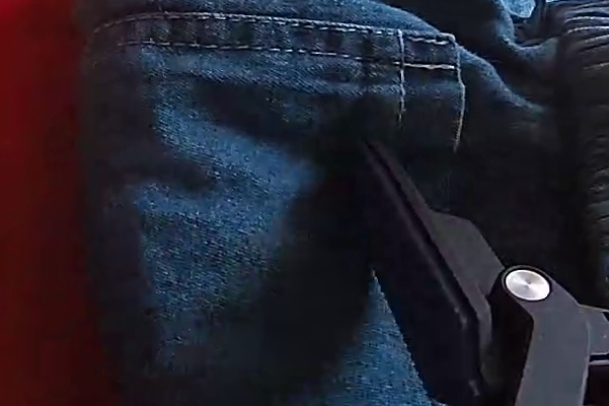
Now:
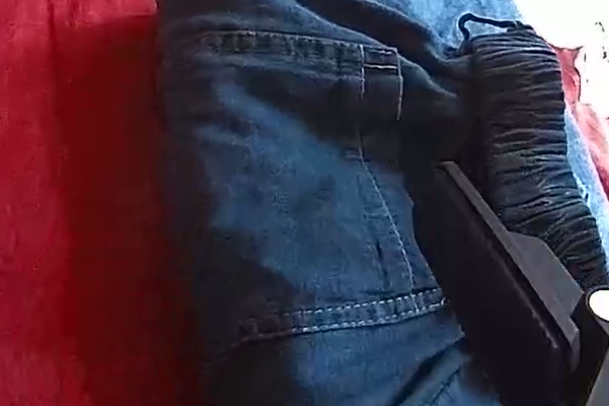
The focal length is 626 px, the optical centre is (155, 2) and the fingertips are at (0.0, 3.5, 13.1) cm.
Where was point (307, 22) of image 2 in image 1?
out of view
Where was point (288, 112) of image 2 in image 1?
[282, 152]
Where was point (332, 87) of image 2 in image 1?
[353, 107]
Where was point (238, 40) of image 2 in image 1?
[197, 28]
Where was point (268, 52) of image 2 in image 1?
[246, 49]
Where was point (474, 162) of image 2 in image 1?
[567, 212]
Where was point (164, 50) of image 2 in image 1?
[83, 38]
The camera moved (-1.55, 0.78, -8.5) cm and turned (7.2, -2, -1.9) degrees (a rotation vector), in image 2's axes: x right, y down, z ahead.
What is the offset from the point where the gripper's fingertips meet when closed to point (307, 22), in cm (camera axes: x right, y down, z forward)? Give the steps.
Match in image 1: out of view, so can't triangulate
Depth by eye ≈ 20.7 cm
Right of the camera = (x - centre x) · depth / focal length = (307 - 155) · 20.7 / 626 = 5.0 cm
Down from the camera = (y - centre y) · depth / focal length = (22 - 2) · 20.7 / 626 = 0.7 cm
Offset = (right, down, depth) - fingertips = (5.0, 0.7, 20.7) - (0.0, 3.5, 13.1) = (5.0, -2.8, 7.6) cm
Would closing now pinch that exact spot? no
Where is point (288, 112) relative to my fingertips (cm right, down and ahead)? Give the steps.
Match in image 1: (282, 152)
Lens distortion: small
With the camera's turn undone = (282, 152) rotated by (-7.2, 2, 1.9) degrees = (304, 245)
Disparity in y = 245 - 112 = 133 px
Pixels from centre = 245 - 2 = 243 px
Depth = (focal length · move down - pixels from centre · move ahead) / disparity = (626 · 0.78 - 243 · (-8.5)) / 133 = (488.28 - (-2065.5)) / 133 = 2553.78 / 133 = 19.2 cm
Right of the camera ≈ 4.2 cm
Down from the camera ≈ 3.5 cm
Offset = (right, down, depth) - fingertips = (4.2, 3.5, 19.2) - (0.0, 3.5, 13.1) = (4.2, 0.0, 6.1) cm
Would closing now pinch that exact spot? no
